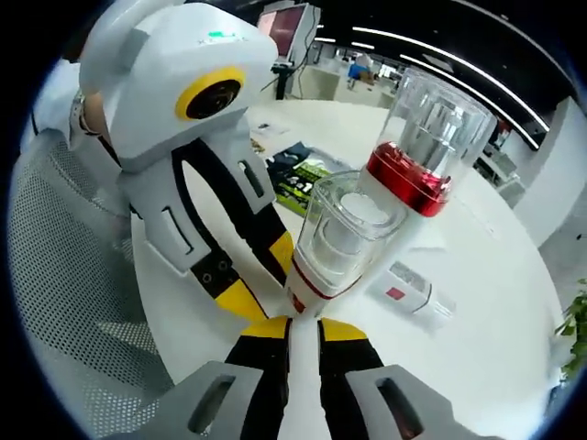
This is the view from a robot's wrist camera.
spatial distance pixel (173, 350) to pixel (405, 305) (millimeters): 204
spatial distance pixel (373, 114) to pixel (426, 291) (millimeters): 770
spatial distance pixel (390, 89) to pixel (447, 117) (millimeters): 3193
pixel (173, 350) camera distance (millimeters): 103
